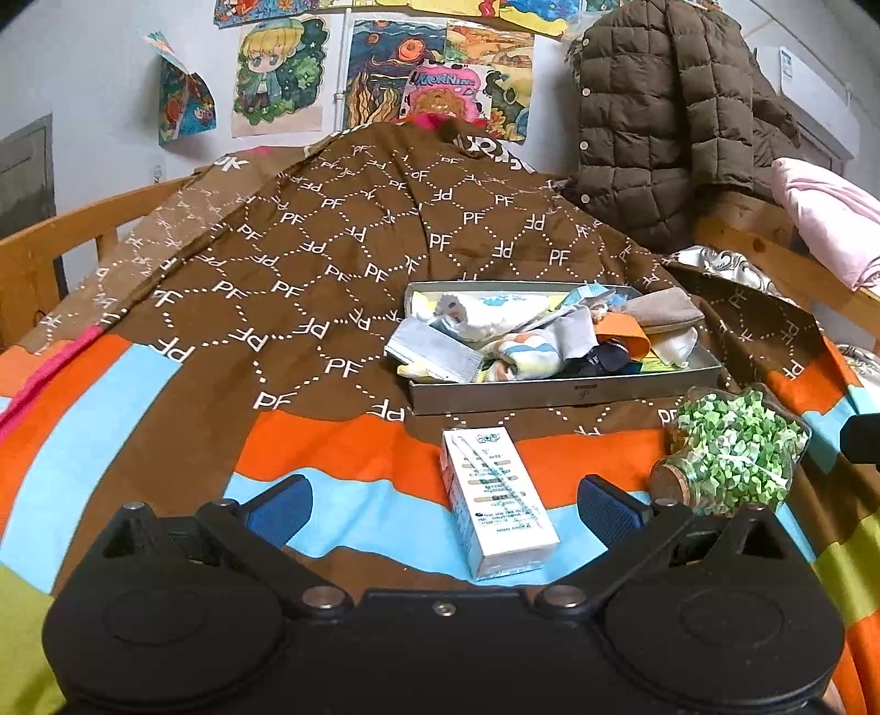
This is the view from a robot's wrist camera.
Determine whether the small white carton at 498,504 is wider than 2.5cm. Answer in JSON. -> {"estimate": true}
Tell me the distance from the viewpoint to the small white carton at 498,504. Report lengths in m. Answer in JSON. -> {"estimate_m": 0.27}
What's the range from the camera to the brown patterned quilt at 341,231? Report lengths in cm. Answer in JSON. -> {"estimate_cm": 55}
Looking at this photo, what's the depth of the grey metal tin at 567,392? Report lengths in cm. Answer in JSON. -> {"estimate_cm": 40}
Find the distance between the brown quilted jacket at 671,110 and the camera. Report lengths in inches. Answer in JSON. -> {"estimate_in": 25}
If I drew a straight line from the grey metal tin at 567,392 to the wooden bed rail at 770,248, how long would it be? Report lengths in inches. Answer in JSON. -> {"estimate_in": 22}
